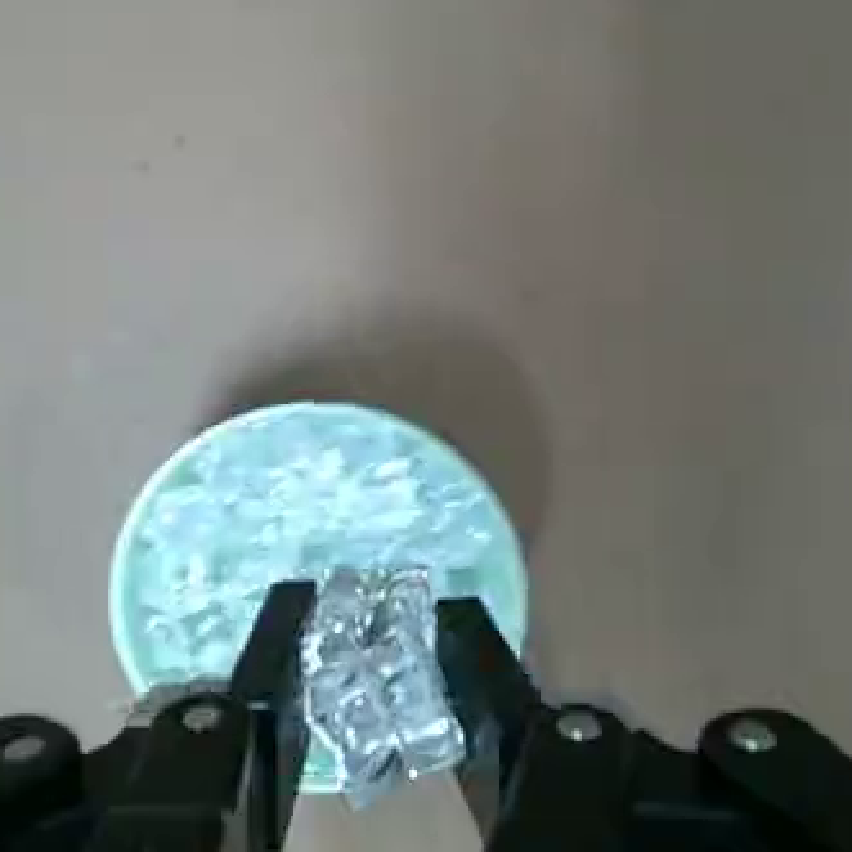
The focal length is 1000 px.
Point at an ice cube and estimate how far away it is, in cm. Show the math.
Location: (384, 691)
Opposite edges: (349, 568), (395, 779)
Apparent span = √((395 − 349)² + (779 − 568)²) = 216 px
True span ≈ 2.9 cm
Depth = focal length × true span / apparent span = 1000 × 2.9 / 216 = 13.4 cm
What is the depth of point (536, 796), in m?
0.093
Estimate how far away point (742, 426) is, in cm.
37.4
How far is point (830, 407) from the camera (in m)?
0.373
